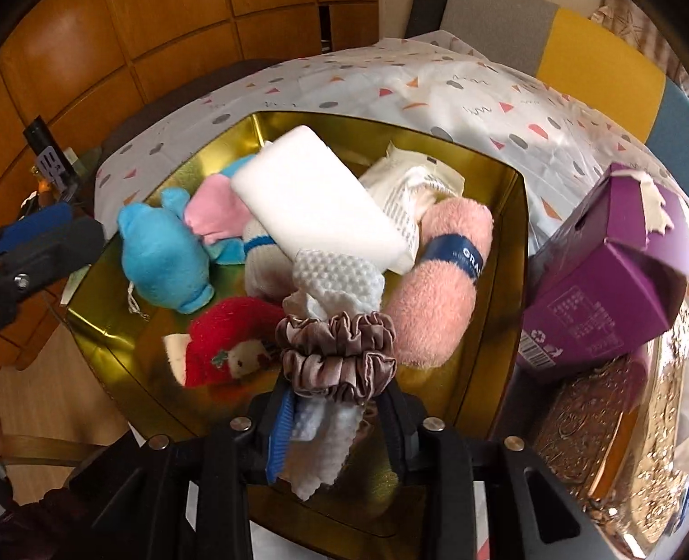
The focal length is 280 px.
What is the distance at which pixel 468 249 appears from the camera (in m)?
0.15

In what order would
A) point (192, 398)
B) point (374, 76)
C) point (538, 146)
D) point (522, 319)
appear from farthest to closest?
point (374, 76)
point (538, 146)
point (192, 398)
point (522, 319)

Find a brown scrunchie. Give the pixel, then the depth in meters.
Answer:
(337, 357), 0.097 meters

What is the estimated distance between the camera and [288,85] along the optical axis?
40.7 centimetres

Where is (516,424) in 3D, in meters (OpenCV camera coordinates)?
(0.116, 0.094, 0.140)

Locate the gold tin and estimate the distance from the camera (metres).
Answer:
(504,262), 0.170 metres

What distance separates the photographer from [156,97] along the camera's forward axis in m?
0.60

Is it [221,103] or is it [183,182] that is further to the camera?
[221,103]

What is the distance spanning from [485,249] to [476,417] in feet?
0.33

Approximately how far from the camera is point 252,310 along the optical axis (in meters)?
0.15

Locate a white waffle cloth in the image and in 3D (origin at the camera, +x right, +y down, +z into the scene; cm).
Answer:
(328, 438), at (-0.6, 6.1, 9.5)

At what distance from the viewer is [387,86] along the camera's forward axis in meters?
0.38

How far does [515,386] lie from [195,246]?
23.9 centimetres

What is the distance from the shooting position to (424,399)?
151mm

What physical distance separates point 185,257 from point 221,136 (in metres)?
0.15

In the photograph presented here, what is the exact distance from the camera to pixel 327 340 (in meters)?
0.10

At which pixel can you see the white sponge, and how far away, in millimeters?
(319, 198), 147 millimeters

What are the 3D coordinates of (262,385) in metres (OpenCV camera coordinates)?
(-0.051, 0.065, 0.158)

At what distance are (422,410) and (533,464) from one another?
44mm

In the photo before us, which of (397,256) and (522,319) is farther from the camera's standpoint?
(397,256)

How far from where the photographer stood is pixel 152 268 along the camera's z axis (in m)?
0.15
